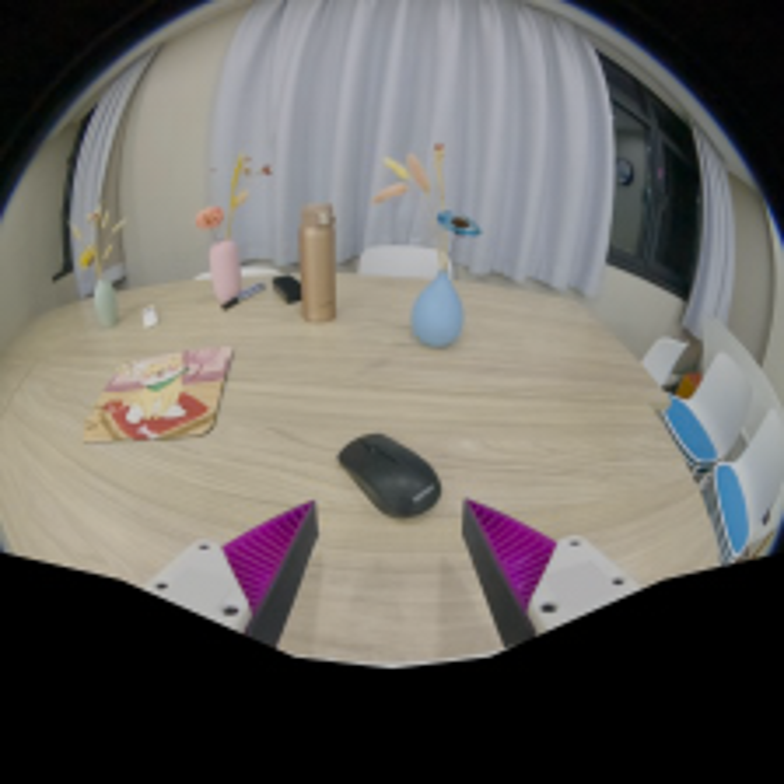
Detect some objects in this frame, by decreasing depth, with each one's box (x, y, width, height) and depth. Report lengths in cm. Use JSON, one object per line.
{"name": "white chair", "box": [357, 245, 81, 35], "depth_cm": 107.5}
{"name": "small black object", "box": [273, 276, 28, 28], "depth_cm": 61.1}
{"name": "pink vase", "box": [210, 242, 32, 62], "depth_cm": 56.1}
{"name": "blue vase", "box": [413, 270, 49, 76], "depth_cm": 45.0}
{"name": "brown bottle", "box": [298, 203, 38, 119], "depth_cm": 44.6}
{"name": "artificial flower", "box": [438, 210, 45, 24], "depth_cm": 37.6}
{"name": "colorful illustrated mouse pad", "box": [84, 346, 147, 95], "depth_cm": 35.6}
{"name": "black computer mouse", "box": [340, 434, 101, 84], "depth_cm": 26.2}
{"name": "small white object", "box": [528, 536, 112, 98], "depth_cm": 7.0}
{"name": "small white object", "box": [144, 539, 108, 91], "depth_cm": 7.0}

